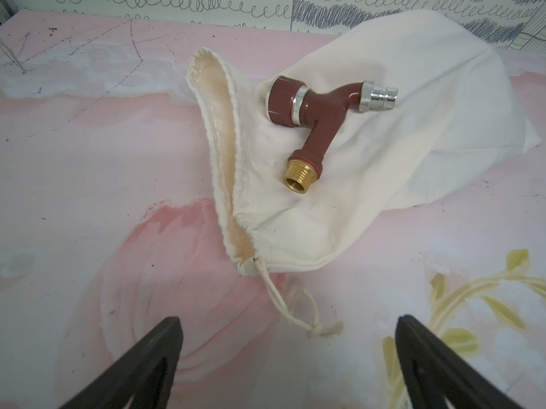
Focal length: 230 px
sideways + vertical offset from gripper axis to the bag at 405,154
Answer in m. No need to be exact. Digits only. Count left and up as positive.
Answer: -0.09, 0.04
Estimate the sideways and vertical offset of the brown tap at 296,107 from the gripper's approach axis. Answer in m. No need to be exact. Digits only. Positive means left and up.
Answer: -0.01, 0.06
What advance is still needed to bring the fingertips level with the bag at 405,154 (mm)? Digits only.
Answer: 104
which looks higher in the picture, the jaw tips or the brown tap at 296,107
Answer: The brown tap at 296,107.
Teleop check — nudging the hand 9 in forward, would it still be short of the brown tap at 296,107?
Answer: No.
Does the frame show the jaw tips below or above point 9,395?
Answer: Above.
